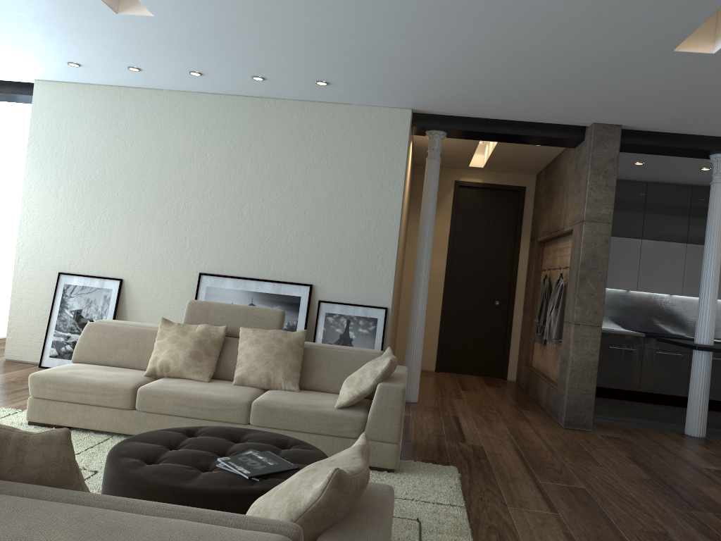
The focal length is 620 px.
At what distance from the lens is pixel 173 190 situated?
6.48 meters

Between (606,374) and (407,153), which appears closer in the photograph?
(407,153)

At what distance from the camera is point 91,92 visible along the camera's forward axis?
6.58 m

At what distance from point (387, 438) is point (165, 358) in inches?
68.3

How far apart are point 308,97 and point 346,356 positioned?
9.44 feet

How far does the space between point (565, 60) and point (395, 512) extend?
11.0 feet

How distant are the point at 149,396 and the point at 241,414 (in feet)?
2.10

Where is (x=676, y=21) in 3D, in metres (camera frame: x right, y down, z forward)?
(1.91, -1.51, 3.78)

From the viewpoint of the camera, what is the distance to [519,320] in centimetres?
900

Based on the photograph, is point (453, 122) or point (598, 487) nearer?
point (598, 487)

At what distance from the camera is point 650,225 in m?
8.62

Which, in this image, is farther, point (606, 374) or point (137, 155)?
point (606, 374)

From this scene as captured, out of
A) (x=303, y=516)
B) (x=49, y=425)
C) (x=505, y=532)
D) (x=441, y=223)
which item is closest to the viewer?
(x=303, y=516)

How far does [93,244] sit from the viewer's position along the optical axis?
21.5 feet

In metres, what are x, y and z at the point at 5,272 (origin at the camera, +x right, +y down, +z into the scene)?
(-4.83, 0.03, 8.49)

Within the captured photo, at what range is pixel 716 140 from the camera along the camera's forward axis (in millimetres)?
6275

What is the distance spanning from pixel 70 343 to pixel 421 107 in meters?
4.30

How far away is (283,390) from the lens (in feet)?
14.7

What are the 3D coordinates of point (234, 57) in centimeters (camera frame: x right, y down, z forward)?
(-106, -180, 527)

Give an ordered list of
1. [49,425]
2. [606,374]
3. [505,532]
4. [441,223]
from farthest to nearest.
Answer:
[441,223]
[606,374]
[49,425]
[505,532]

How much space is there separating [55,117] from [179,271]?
2.13 metres

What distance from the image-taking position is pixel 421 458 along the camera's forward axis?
4509 mm

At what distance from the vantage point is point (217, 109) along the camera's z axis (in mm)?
6455
